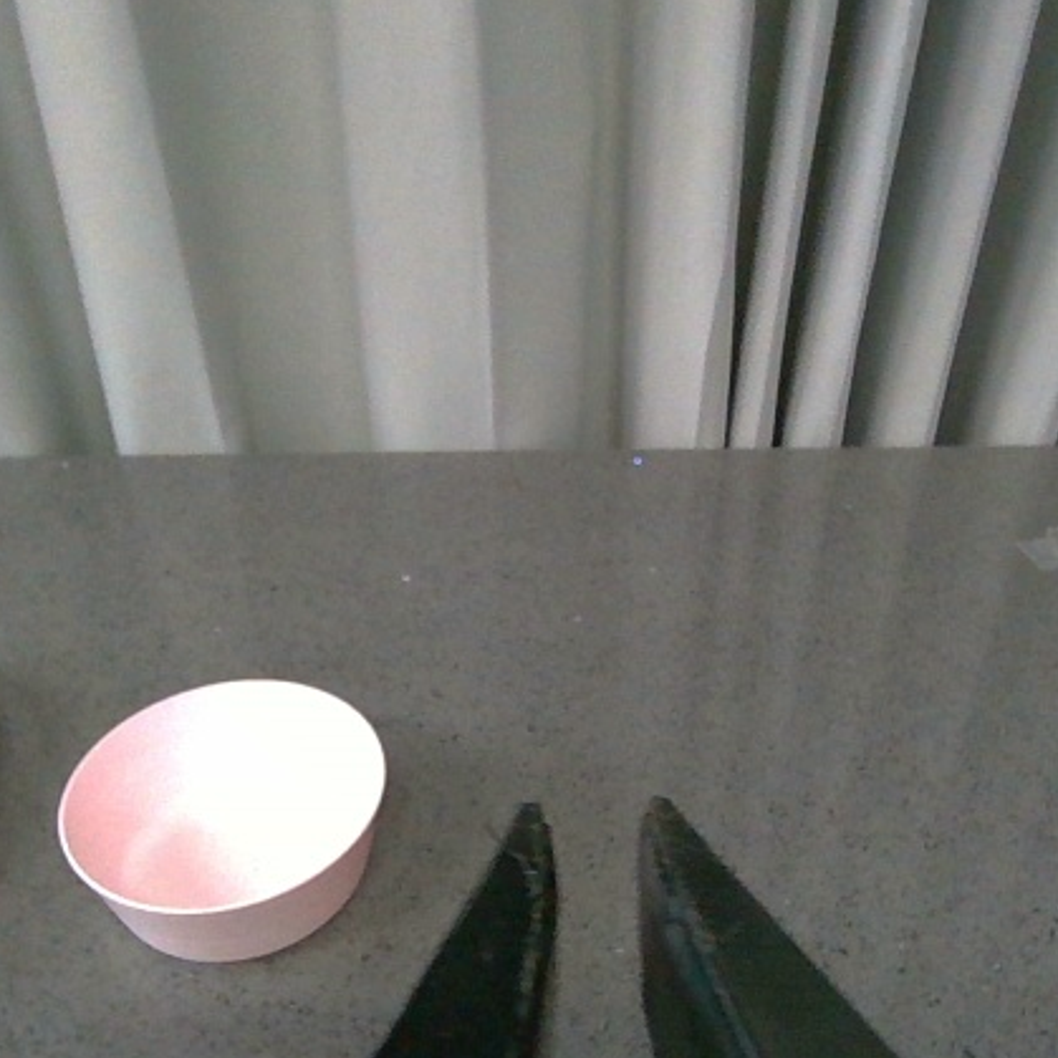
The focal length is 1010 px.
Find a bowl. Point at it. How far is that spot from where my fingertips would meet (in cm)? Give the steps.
Where the fingertips would meet: pixel (592, 828), depth ≈ 10.0 cm
Bowl: pixel (218, 816), depth ≈ 42.2 cm
Ahead = object depth - fingertip depth = 42.2 - 10.0 = 32.2 cm
Right of the fingertips ≈ -13.2 cm
Down from the fingertips ≈ 6.7 cm
Total distance = sqrt(ahead^2 + right^2 + down^2) = sqrt(32.2^2 + (-13.2)^2 + 6.7^2) = 35.4 cm
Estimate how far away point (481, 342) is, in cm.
68.1
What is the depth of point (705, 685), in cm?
50.3
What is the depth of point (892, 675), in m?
0.511
